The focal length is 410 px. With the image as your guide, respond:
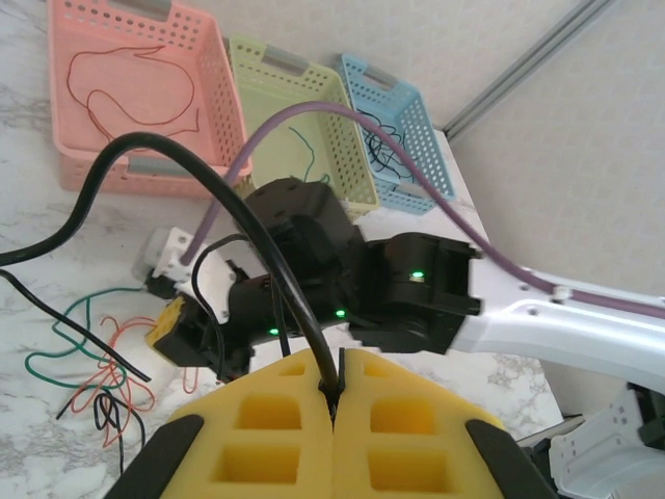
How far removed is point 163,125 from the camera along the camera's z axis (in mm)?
563

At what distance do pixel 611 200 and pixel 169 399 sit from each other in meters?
0.836

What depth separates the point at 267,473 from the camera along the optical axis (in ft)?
0.202

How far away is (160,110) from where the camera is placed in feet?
1.874

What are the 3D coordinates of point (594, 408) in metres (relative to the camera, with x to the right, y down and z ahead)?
(0.518, 0.312, 0.785)

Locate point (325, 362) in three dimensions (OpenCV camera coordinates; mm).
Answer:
(-1, 22, 78)

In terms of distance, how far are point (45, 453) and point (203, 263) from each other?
0.710 ft

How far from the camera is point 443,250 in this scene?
29.9 cm

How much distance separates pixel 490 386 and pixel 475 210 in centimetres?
41.0

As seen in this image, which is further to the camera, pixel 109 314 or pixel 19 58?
pixel 19 58

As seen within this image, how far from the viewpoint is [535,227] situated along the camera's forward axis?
89.8 cm

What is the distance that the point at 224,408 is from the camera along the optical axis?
67mm

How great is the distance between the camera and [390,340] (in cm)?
28.1

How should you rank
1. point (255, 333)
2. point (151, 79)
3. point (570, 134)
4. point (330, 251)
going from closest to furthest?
point (330, 251), point (255, 333), point (151, 79), point (570, 134)

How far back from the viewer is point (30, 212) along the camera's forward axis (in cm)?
42.4

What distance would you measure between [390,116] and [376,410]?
2.974 ft

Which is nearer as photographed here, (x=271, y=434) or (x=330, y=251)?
(x=271, y=434)
